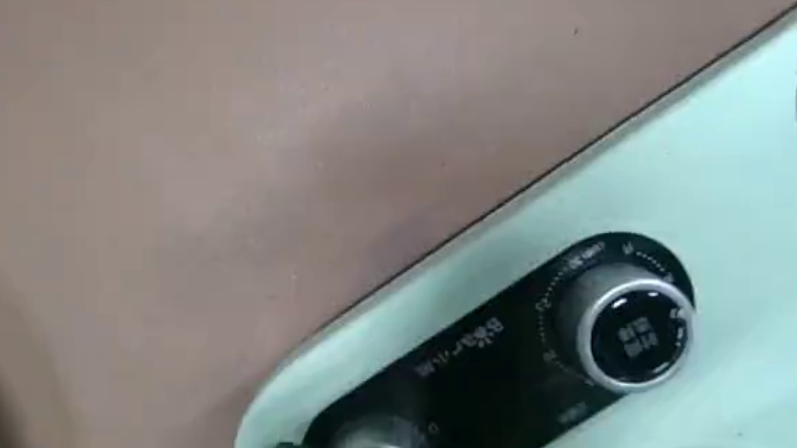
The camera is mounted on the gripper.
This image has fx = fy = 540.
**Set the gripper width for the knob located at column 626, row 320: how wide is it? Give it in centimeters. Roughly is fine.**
4

